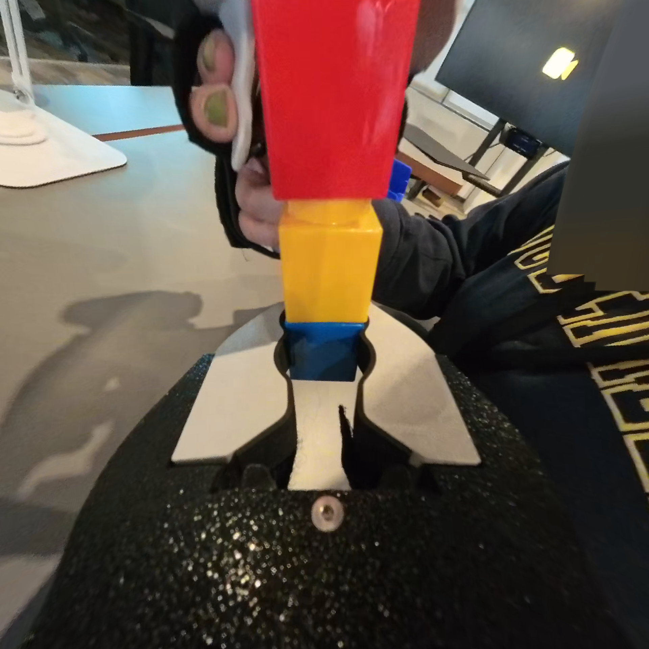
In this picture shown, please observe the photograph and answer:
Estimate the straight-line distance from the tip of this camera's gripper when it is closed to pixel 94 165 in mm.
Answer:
433

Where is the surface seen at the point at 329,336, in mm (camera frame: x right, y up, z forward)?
(2, -5, 110)

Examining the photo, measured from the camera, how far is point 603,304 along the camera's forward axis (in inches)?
7.08

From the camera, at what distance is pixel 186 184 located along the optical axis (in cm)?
42.2

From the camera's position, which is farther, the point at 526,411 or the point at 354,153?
the point at 526,411

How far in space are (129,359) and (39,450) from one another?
7.7 centimetres

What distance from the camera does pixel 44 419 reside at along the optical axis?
0.184 meters

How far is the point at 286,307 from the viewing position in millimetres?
101

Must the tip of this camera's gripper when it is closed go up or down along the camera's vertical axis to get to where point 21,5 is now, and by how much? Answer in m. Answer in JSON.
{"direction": "up", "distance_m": 2.436}

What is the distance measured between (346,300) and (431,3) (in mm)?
76

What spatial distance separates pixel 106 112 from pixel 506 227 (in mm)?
662

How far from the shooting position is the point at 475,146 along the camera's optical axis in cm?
330.4

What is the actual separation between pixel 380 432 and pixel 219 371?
5.2cm

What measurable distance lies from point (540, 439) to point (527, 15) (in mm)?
2885

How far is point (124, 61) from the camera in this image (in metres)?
2.550

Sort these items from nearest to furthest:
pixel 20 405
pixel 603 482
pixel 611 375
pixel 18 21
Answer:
pixel 603 482
pixel 611 375
pixel 20 405
pixel 18 21

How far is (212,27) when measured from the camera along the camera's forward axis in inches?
3.34

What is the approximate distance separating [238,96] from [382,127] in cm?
5.6

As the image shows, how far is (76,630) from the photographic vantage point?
38mm

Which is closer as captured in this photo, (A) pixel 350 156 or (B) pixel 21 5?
(A) pixel 350 156

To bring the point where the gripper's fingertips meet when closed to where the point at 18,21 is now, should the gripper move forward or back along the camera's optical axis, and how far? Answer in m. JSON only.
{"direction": "forward", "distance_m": 0.181}

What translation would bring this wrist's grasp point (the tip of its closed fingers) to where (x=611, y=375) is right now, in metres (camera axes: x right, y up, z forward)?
(0.160, -0.038, 0.009)

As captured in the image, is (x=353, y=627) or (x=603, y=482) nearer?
(x=353, y=627)

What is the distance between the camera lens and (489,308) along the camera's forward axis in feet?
0.787

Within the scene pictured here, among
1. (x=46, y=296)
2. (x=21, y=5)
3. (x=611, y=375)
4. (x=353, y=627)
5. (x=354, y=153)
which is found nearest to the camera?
(x=353, y=627)

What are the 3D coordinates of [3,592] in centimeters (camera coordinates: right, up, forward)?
(-16.0, -13.4, 13.6)

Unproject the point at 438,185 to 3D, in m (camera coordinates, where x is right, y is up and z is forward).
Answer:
(0.304, 0.371, 0.724)
